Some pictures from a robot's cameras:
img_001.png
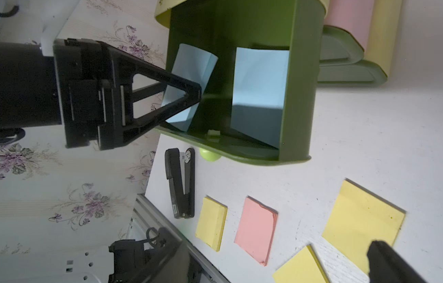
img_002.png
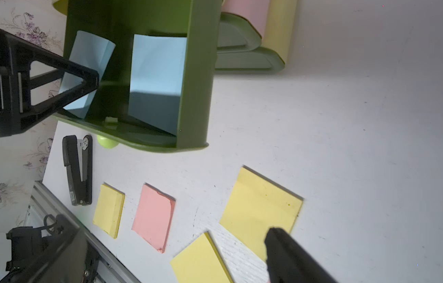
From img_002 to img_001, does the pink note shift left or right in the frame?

Right.

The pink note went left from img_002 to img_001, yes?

No.

